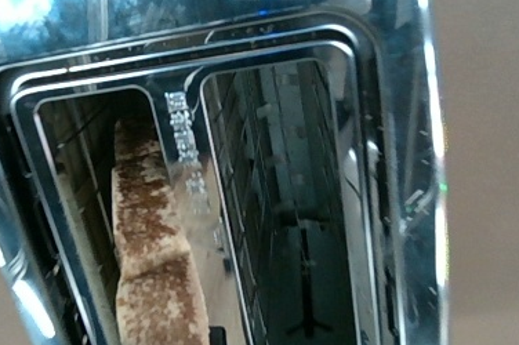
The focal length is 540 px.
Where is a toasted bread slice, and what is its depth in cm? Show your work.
Pixel: (159, 273)
Edge pixels: (117, 307), (201, 293)
Apparent span = √((201 - 117)² + (307 - 293)²) = 85 px
True span ≈ 2.1 cm
Depth = focal length · true span / apparent span = 540 · 2.1 / 85 = 13.3 cm
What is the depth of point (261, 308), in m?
0.21
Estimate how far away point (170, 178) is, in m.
0.17
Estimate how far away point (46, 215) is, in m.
0.18
